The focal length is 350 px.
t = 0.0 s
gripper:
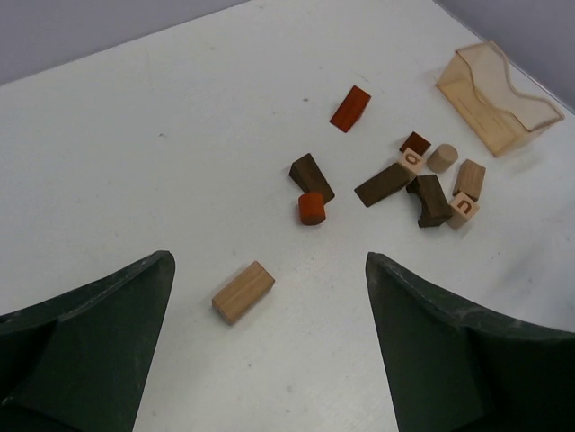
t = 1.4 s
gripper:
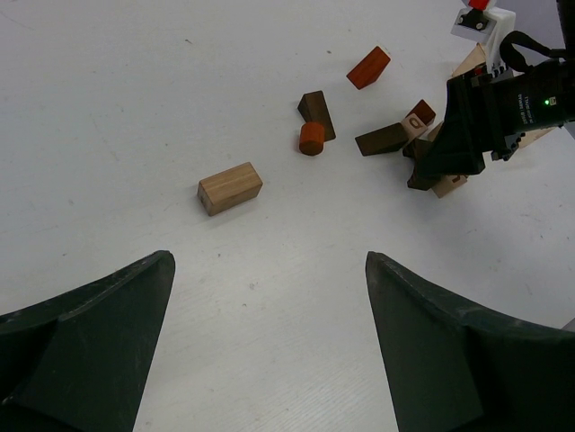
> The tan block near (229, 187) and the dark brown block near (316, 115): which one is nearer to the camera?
The tan block.
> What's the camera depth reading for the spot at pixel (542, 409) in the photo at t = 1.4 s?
About 0.053 m.
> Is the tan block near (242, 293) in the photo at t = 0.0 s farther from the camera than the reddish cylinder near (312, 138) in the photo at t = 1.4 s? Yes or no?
No.
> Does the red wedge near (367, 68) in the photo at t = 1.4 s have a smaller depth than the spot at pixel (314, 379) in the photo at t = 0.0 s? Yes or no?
No.
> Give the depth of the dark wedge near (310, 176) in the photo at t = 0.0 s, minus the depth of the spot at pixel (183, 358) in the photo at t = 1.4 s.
0.118 m.
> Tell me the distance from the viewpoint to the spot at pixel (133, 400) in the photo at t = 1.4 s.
About 0.112 m.
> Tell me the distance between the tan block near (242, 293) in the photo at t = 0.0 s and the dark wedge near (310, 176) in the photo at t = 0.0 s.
About 0.167 m.
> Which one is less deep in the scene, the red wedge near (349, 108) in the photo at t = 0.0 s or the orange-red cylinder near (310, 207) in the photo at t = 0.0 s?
The orange-red cylinder.
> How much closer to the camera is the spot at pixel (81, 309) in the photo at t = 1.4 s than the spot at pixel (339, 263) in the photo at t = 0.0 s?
0.319 m.
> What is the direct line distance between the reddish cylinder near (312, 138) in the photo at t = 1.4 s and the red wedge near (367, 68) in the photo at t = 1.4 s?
About 0.176 m.
